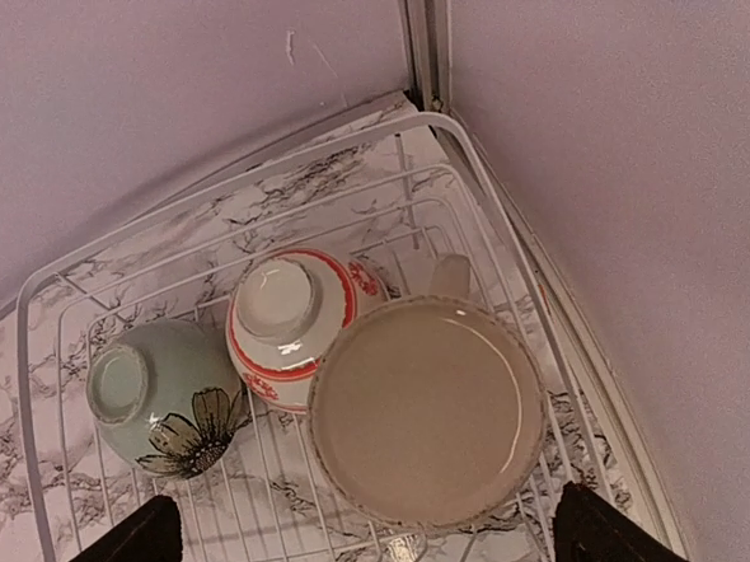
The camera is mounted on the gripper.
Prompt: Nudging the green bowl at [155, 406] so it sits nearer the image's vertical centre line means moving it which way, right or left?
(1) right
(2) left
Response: 1

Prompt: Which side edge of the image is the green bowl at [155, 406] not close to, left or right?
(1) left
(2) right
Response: 2

